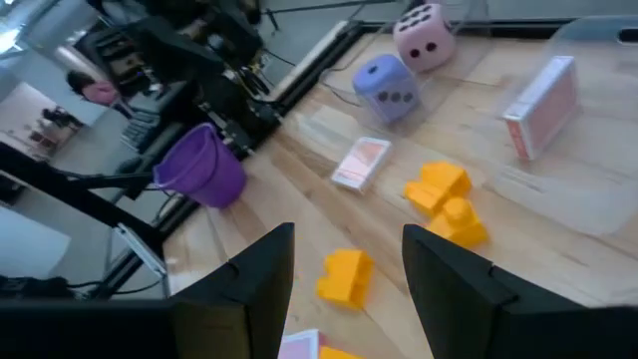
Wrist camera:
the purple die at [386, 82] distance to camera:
49.2 centimeters
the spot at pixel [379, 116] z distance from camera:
53.1 centimeters
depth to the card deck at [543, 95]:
32.8 centimeters
